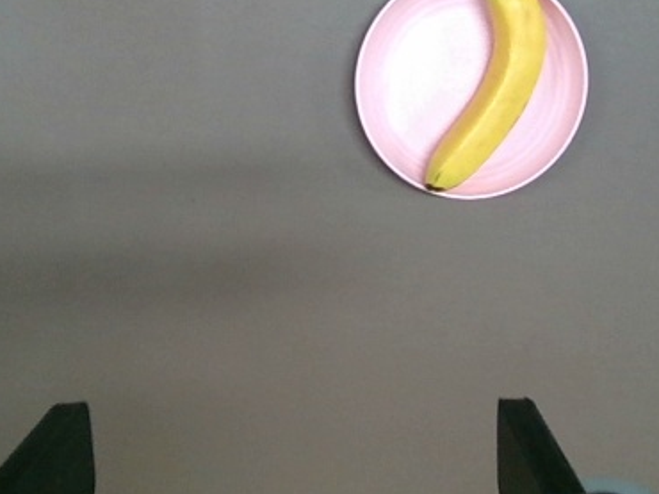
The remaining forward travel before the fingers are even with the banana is forty-two centimetres.
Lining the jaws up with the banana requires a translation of thirteen centimetres to the right and four centimetres up.
